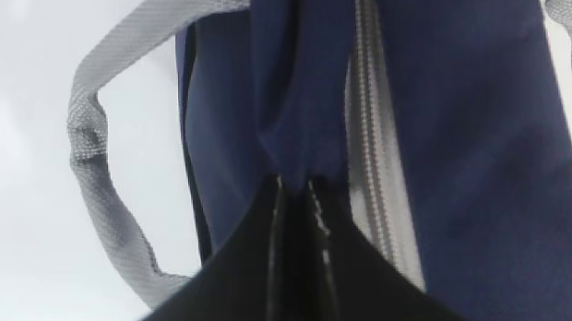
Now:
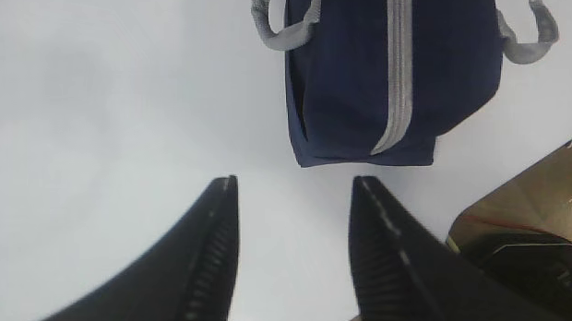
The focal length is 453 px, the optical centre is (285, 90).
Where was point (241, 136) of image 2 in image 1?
hidden
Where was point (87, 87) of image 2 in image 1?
out of view
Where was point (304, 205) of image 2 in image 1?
out of view
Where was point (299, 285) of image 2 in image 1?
out of view
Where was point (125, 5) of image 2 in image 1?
out of view
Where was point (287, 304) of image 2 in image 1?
out of view
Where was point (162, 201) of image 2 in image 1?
out of view
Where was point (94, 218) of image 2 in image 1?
out of view
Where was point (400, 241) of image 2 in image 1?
on the gripper
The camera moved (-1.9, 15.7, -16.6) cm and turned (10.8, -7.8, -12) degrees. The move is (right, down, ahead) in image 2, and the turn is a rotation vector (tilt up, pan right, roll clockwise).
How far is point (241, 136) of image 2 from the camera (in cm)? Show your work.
In image 1: hidden, so can't triangulate
Estimated depth ≈ 50.0 cm
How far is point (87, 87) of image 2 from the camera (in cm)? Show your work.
In image 1: out of view, so can't triangulate
Estimated depth ≈ 52.0 cm
